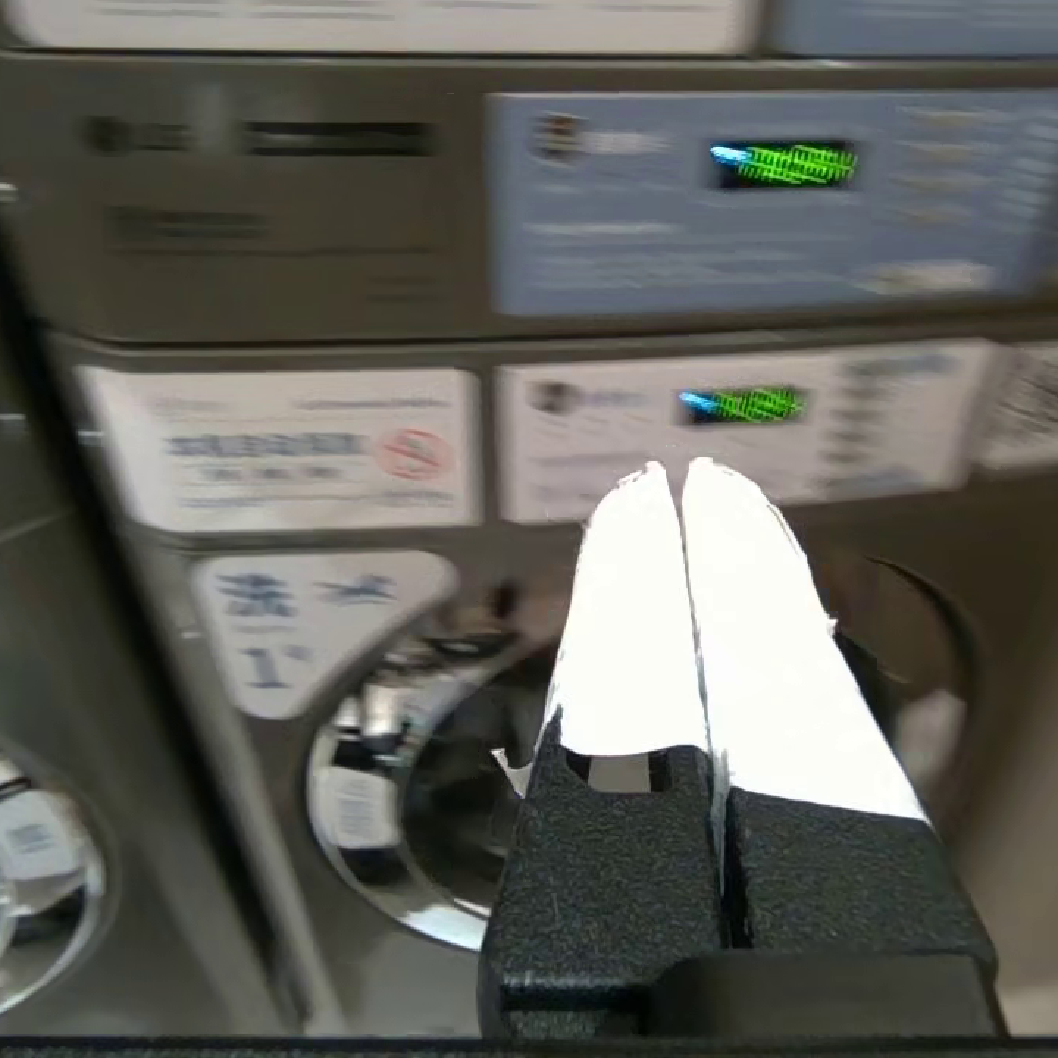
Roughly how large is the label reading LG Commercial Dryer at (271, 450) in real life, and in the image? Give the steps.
Physical span ≈ 19.6 cm
Endpoints: (106, 450), (476, 451)
Span in the image = √((476 - 106)² + (451 - 450)²) = 370 px
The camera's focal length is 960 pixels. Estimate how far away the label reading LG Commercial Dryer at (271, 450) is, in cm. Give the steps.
Depth = focal length × physical span / span in the image = 960 × 19.6 / 370 = 50.9 cm
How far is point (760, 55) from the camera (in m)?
0.43
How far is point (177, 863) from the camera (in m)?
0.81
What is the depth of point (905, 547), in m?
0.68
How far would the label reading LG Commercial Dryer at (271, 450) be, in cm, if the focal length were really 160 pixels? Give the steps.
Depth = focal length × physical span / span in the image = 160 × 19.6 / 370 = 8.5 cm
